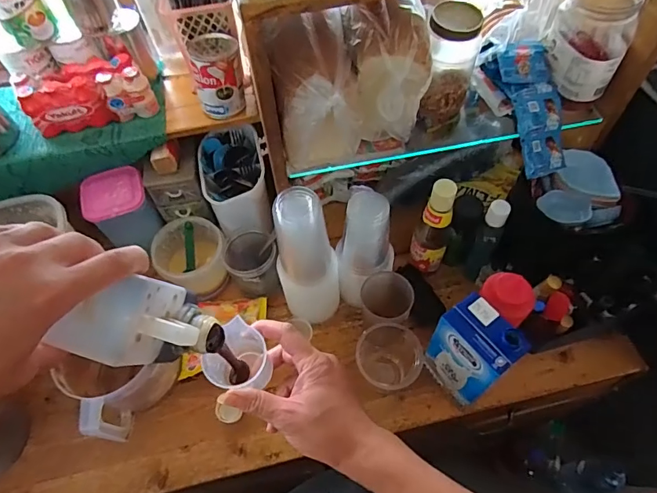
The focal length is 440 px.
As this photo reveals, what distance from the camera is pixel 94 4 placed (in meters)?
0.642

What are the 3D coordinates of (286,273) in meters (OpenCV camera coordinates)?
(-0.063, 0.040, 0.653)

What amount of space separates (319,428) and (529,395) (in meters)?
0.450

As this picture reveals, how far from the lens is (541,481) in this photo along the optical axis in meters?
1.271

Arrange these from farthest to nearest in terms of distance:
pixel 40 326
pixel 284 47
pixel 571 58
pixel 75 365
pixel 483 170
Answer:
pixel 483 170
pixel 75 365
pixel 571 58
pixel 284 47
pixel 40 326

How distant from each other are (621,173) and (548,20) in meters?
0.270

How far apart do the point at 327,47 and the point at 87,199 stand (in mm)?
472

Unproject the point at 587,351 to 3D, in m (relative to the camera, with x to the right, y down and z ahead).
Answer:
(0.418, 0.170, 0.711)

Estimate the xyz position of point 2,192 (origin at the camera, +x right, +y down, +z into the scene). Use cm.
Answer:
(-50.9, -8.4, 68.2)

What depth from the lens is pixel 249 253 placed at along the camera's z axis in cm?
79.1

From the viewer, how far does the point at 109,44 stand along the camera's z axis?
68.8 cm

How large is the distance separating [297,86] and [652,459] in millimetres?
1282

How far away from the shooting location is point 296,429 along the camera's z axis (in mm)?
370

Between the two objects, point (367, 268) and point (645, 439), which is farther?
point (645, 439)

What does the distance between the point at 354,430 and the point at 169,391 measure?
16.89 inches

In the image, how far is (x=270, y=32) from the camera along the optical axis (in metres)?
0.498

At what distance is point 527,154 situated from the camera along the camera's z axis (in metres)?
0.603

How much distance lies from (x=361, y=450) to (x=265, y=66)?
369 mm

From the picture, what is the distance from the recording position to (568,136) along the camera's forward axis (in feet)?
2.360

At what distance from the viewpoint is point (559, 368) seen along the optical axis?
68.8cm

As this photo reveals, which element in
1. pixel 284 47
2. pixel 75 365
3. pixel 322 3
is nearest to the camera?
pixel 322 3

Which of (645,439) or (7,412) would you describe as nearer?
(7,412)
